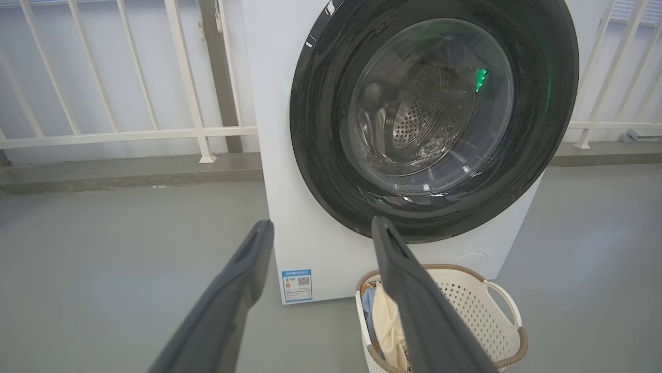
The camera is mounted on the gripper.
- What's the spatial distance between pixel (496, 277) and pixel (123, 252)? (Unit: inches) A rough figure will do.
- 42 in.
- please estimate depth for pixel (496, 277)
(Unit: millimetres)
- 652 mm.
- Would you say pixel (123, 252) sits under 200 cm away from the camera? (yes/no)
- Yes.
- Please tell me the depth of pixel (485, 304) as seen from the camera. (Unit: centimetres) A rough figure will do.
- 50 cm.
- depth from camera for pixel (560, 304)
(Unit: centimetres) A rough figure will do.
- 58 cm.
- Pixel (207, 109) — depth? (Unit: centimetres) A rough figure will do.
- 104 cm.
